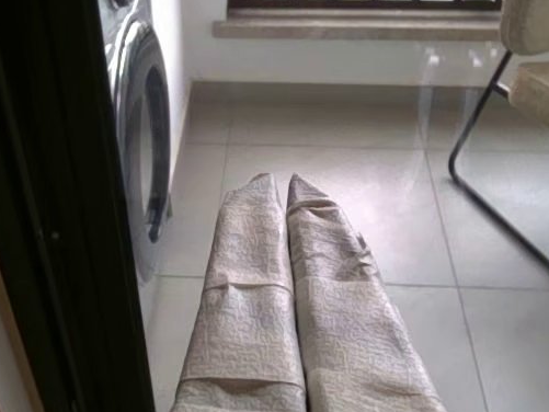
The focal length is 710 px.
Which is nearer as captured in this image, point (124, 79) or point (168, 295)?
point (124, 79)

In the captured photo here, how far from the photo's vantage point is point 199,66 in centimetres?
218.9

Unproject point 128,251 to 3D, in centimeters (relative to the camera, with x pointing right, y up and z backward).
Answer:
(-16.2, -5.3, -78.9)

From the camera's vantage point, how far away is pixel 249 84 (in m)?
2.235

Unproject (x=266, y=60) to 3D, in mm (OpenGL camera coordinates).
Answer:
(-23, 430, -2185)

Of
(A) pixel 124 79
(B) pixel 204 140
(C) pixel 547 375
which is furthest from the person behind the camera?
(B) pixel 204 140

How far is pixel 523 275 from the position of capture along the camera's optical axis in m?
1.720

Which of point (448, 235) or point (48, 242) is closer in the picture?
point (48, 242)

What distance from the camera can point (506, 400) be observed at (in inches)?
57.14

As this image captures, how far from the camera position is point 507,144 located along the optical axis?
2076 millimetres

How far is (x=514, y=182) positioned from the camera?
196.6 centimetres

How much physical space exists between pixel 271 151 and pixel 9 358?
138.5 centimetres

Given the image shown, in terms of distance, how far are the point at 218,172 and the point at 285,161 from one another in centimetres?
18.8

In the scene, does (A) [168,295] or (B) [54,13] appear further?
(A) [168,295]

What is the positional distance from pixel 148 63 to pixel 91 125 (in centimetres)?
64.4

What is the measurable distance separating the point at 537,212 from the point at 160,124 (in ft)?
3.352

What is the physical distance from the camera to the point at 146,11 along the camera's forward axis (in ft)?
4.285

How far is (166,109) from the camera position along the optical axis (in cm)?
148.2

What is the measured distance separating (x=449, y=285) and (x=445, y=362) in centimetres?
23.0

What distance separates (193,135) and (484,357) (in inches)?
40.34

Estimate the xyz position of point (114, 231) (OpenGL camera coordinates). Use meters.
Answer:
(-0.170, -0.029, -0.754)

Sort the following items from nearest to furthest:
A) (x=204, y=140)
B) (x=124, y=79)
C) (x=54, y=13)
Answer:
1. (x=54, y=13)
2. (x=124, y=79)
3. (x=204, y=140)

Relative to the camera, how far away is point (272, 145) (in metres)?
2.075
